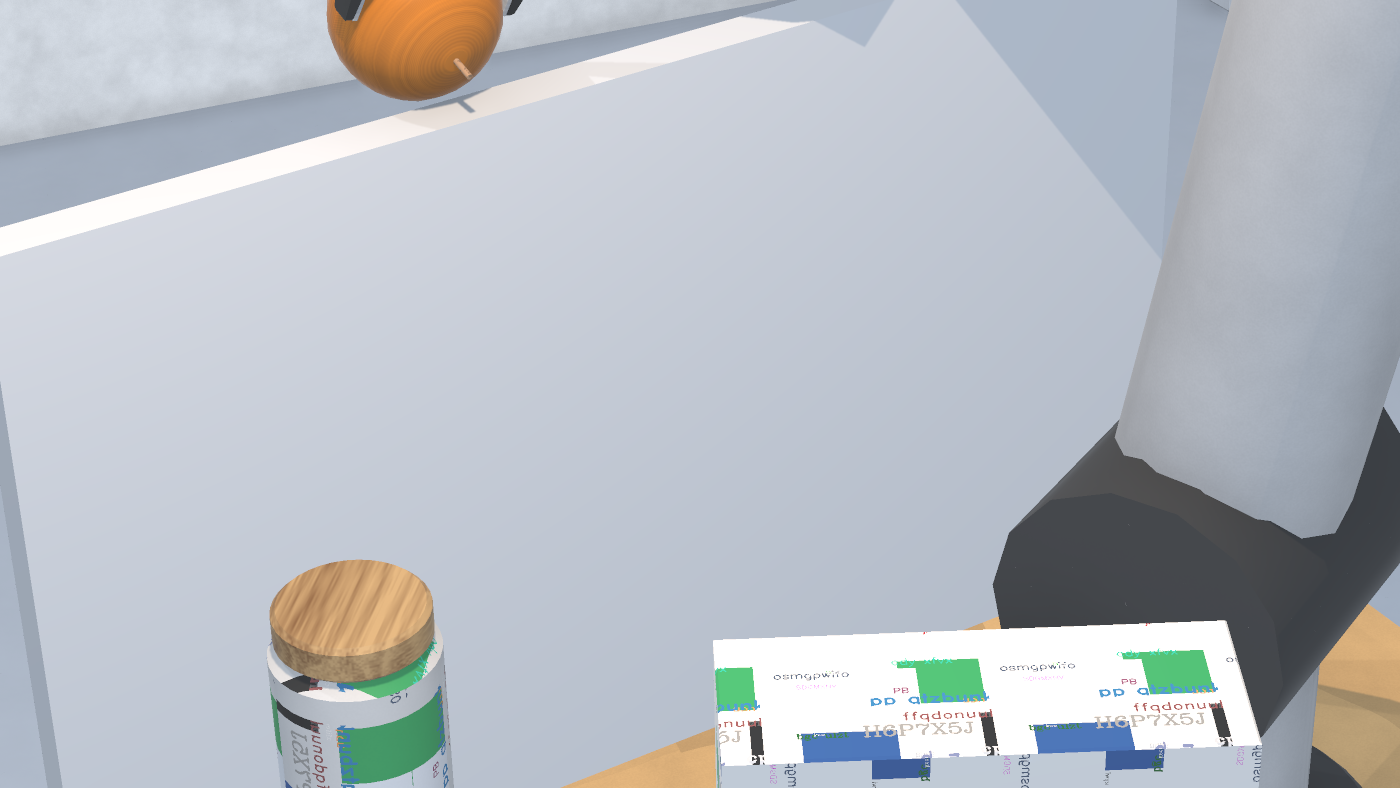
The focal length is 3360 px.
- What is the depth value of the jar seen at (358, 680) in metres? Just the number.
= 1.18
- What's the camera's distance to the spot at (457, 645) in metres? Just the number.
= 1.39
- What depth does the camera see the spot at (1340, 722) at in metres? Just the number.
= 1.36
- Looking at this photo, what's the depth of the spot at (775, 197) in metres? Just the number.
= 1.37
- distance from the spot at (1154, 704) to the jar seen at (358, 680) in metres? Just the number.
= 0.31
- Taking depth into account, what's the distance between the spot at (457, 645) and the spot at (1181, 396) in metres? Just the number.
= 0.39
